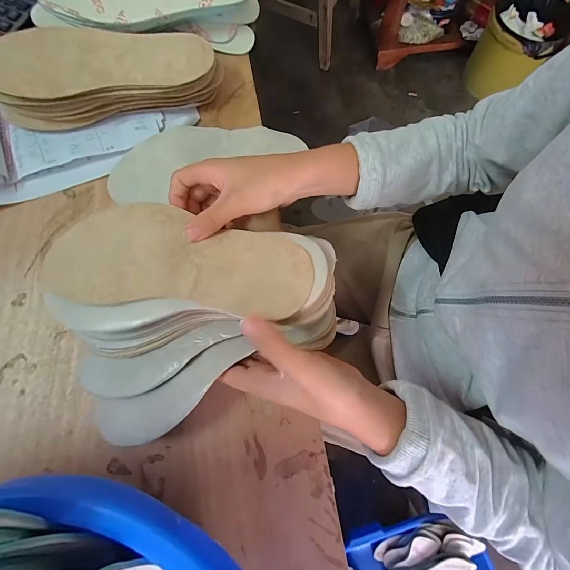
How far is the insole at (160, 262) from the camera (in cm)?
26.6
